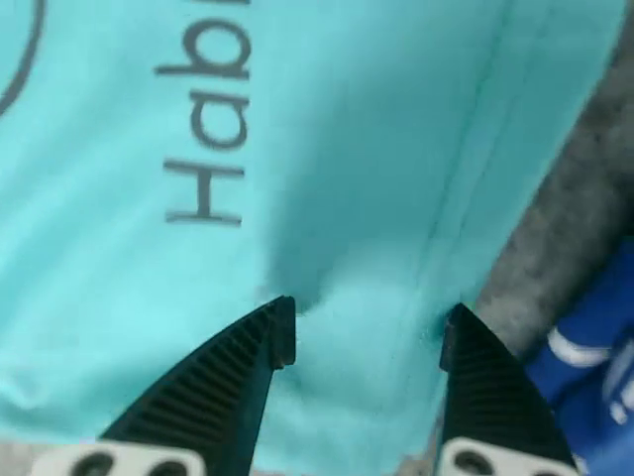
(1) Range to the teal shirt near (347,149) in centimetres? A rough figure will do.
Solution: Close to 10cm.
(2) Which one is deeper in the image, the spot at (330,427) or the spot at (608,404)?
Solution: The spot at (330,427), by depth.
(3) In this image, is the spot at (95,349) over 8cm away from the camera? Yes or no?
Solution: Yes.
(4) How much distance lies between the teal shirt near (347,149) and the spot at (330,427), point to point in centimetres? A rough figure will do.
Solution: I get 10cm.
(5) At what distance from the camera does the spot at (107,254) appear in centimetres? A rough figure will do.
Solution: That's 12cm.
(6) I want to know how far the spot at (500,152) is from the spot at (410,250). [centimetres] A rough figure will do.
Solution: roughly 3cm
